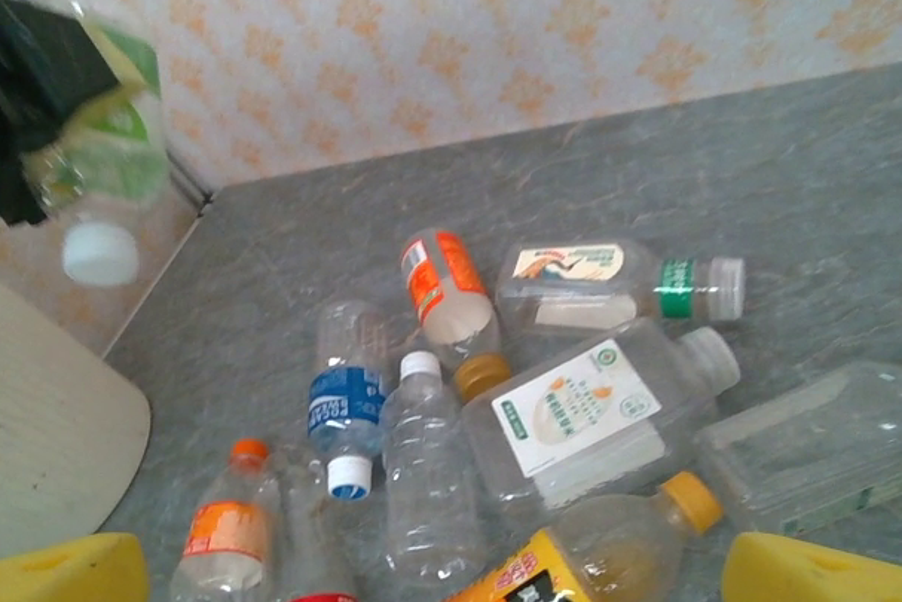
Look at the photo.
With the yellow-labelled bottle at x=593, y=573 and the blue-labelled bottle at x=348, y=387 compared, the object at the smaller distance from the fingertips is the yellow-labelled bottle.
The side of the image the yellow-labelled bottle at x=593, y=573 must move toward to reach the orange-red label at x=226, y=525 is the left.
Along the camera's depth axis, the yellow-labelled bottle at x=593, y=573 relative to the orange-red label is closer.
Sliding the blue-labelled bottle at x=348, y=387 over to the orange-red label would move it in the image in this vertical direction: down.
